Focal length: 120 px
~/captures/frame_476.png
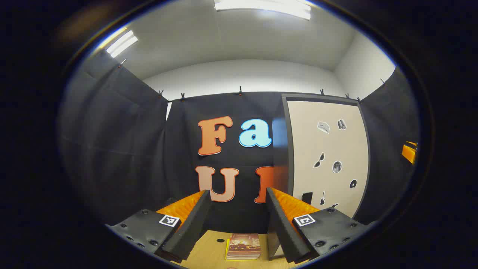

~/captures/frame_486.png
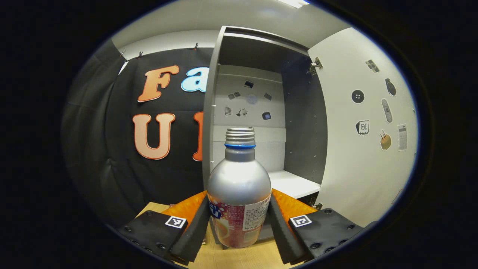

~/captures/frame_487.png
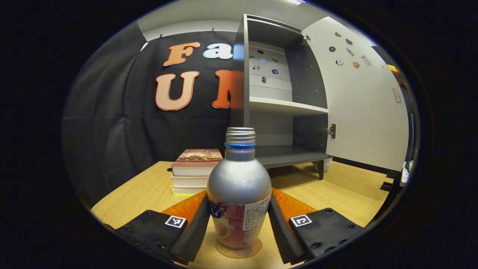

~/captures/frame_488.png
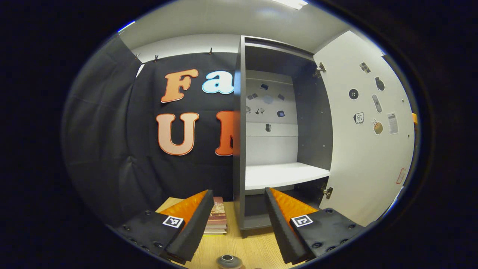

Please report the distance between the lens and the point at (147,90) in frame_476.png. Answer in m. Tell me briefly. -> 0.691 metres, roughly.
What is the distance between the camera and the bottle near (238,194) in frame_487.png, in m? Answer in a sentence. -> The bottle near (238,194) in frame_487.png sits about 0.085 metres away.
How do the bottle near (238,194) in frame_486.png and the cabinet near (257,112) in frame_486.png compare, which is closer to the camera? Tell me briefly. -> The bottle, it seems.
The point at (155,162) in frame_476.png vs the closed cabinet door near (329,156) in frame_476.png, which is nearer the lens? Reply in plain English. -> The closed cabinet door near (329,156) in frame_476.png, by the look of it.
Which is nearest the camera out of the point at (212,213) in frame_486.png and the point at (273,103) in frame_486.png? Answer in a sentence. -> The point at (212,213) in frame_486.png is closest.
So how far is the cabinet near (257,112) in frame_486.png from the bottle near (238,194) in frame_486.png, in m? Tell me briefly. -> roughly 0.485 metres
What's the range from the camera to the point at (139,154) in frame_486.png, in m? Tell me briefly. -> Looks like 0.541 metres.
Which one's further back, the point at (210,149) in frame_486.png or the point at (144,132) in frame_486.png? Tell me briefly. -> Farther: the point at (144,132) in frame_486.png
